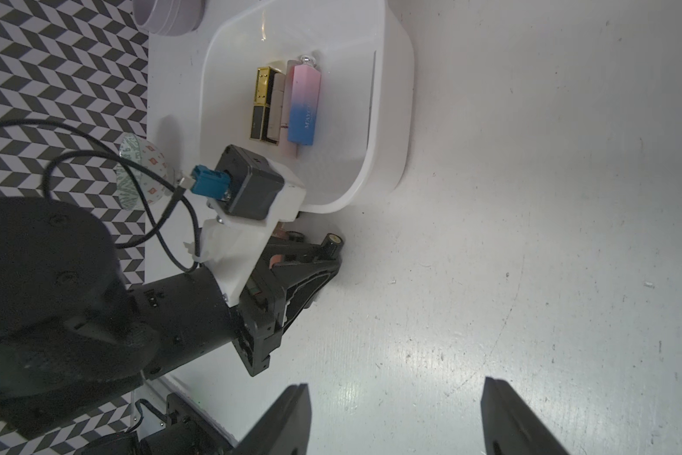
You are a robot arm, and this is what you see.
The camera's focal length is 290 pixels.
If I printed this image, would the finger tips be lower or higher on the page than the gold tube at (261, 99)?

The finger tips are lower in the image.

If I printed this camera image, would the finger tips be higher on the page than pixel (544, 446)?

Yes.

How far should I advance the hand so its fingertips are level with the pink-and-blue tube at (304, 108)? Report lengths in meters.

0.248 meters along the approach axis.

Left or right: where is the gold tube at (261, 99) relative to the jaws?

That's left.

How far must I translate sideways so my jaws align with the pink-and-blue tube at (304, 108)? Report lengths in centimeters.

7.5 centimeters to the left, approximately.

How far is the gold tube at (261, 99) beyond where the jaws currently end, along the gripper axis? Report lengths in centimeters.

Approximately 28.4 centimeters.

